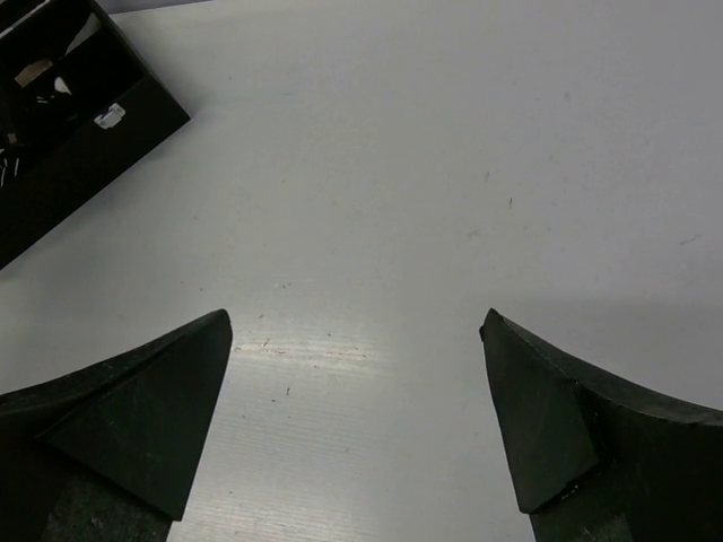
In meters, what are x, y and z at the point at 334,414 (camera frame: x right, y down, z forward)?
(-0.031, 0.128, 0.388)

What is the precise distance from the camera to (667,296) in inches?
14.23

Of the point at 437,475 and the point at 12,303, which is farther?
the point at 12,303

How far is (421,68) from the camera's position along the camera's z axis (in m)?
0.497

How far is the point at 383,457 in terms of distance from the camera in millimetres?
367

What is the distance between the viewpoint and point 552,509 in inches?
3.63

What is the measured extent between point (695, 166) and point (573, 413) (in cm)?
41.7

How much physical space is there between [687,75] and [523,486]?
1.571ft

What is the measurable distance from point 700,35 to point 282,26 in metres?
0.469

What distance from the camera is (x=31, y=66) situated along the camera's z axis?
23.16 inches

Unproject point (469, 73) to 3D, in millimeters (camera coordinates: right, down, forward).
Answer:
(107, -212, 480)

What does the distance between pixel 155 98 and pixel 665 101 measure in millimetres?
534

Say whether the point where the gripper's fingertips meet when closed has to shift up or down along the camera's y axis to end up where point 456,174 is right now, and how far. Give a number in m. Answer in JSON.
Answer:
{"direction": "up", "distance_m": 0.112}

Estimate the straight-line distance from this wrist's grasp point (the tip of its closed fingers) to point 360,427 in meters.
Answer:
0.259

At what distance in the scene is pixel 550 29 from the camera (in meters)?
0.477

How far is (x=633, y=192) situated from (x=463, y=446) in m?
0.270

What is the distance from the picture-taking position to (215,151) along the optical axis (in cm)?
52.2

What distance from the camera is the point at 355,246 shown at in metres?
0.439

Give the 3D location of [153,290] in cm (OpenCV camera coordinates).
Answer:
(-23.4, 2.4, 47.5)

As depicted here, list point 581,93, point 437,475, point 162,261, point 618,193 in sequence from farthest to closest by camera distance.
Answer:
point 162,261, point 581,93, point 618,193, point 437,475

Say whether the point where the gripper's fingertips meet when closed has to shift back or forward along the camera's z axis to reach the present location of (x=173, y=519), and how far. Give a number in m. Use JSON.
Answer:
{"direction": "back", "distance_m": 0.040}

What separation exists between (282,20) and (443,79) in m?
0.243

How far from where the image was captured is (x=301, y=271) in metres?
0.443

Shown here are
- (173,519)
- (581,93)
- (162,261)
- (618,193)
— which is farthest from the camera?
(162,261)

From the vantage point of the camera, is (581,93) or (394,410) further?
(581,93)

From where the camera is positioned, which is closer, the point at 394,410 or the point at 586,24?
the point at 394,410

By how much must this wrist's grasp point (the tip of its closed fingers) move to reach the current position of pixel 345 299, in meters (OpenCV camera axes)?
(-0.019, 0.011, 0.273)
